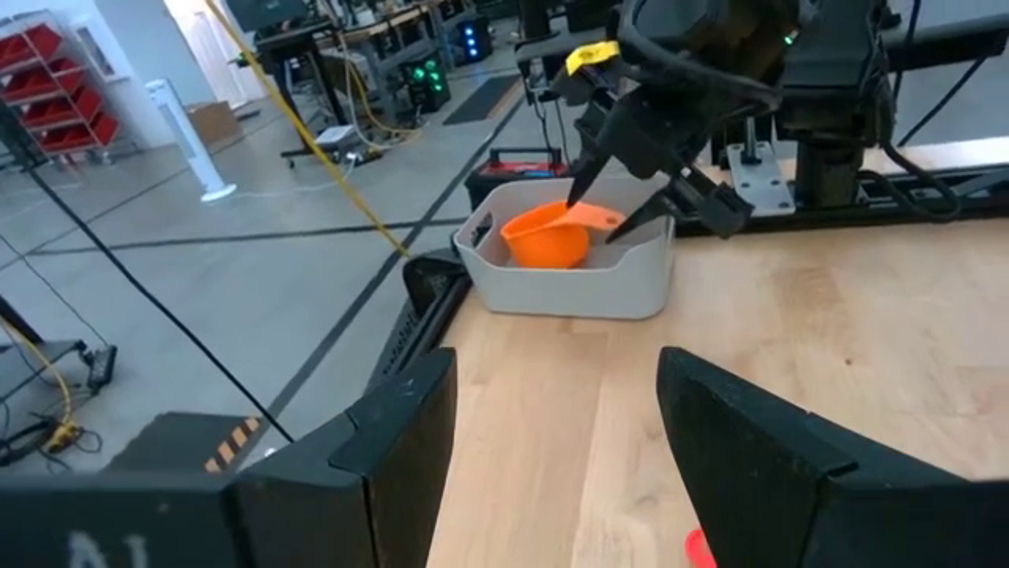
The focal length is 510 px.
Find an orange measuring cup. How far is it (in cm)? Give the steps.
Pixel: (544, 235)
Opposite edges: (514, 257), (609, 209)
Apparent size = √((609 − 514)² + (257 − 209)²) = 106 px
Physical size ≈ 10.3 cm
Depth = focal length × physical size ÷ apparent size = 510 × 10.3 ÷ 106 = 49.6 cm
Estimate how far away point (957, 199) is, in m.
0.45
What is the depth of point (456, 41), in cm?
546.5
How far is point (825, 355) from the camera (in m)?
0.37
